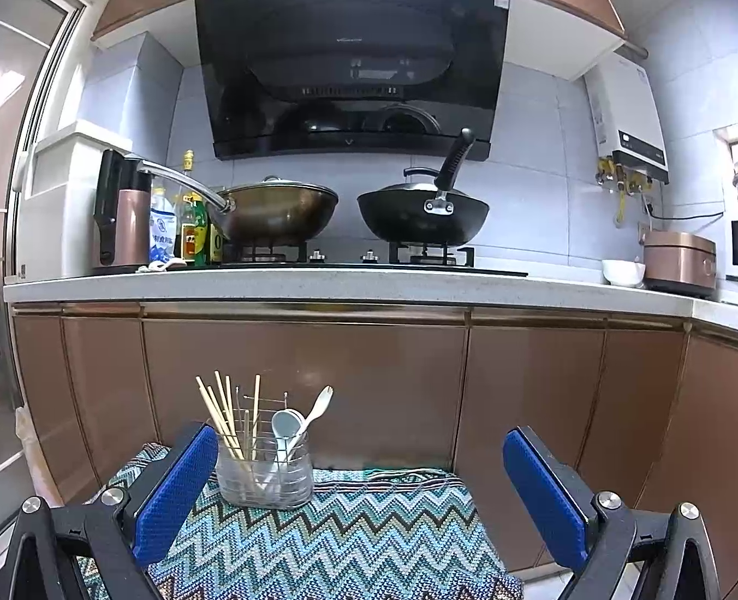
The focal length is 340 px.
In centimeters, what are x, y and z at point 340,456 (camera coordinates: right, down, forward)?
(-4.8, 27.0, 53.6)

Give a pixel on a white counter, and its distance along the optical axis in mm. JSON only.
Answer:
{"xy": [299, 286], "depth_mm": 493}

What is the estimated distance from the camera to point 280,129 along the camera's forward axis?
0.93 m

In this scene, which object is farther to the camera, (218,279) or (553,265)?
(553,265)

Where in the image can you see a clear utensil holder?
(267, 474)

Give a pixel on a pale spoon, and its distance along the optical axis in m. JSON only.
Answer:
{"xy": [286, 428], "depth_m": 0.434}

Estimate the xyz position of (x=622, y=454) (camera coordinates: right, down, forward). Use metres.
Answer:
(0.593, 0.339, 0.552)

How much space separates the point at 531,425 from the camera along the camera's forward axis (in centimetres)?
53.6

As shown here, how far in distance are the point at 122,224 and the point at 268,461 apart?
21.72 inches

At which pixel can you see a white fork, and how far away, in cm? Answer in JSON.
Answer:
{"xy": [319, 403], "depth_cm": 43.1}

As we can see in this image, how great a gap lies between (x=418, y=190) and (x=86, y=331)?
73.8 cm

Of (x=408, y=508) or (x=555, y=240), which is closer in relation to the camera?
(x=408, y=508)

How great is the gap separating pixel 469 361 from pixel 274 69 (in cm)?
87.0

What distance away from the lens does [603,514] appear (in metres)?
0.06

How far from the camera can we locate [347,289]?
49.4 cm

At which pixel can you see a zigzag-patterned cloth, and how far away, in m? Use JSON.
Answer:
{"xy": [332, 567], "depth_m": 0.305}

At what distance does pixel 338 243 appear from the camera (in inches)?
41.85

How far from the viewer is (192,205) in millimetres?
827

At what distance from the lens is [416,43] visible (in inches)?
26.66

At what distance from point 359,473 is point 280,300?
0.32 meters

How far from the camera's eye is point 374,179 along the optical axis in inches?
40.81

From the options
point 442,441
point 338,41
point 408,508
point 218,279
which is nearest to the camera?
point 408,508
